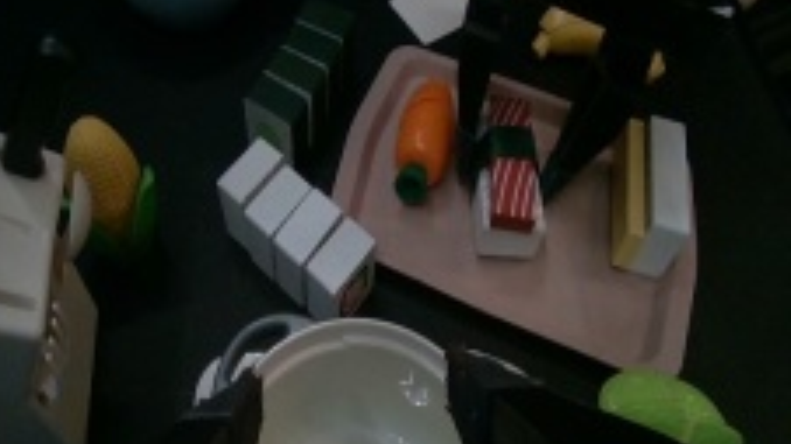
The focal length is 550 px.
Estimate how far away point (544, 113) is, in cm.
38.9
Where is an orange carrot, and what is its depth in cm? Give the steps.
Pixel: (425, 141)
Edges: (397, 141), (453, 141)
Apparent size = 453 - 397 = 56 px
True size ≈ 3.5 cm
Depth = focal length * true size / apparent size = 550 * 3.5 / 56 = 34.4 cm
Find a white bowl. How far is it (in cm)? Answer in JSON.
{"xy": [358, 421], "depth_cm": 27.9}
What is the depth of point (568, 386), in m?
0.312
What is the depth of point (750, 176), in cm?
38.2
